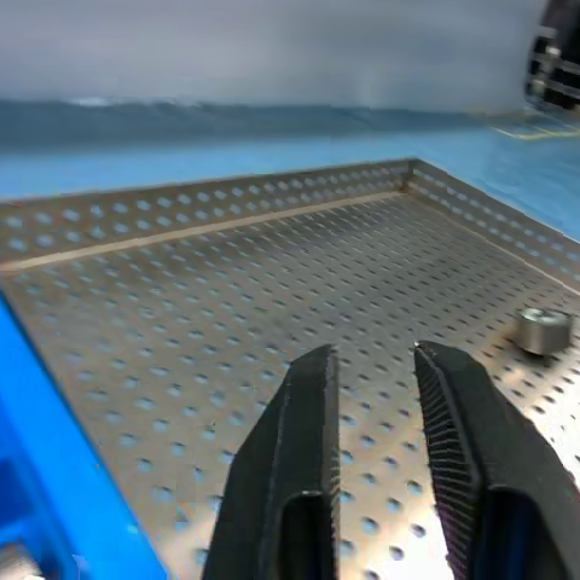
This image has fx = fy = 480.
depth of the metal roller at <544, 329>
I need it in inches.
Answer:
12.0 in or so.
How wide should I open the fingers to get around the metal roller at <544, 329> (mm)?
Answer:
Looks like 35 mm.
